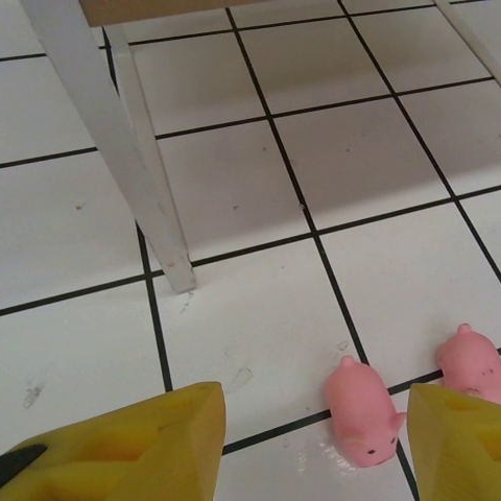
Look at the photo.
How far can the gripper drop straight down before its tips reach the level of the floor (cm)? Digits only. 12.1
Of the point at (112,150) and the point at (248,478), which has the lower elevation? point at (248,478)
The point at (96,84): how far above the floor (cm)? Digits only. 13.7
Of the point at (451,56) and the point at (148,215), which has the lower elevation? point at (451,56)
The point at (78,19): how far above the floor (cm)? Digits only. 15.5
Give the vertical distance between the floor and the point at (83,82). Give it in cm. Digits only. 13.9
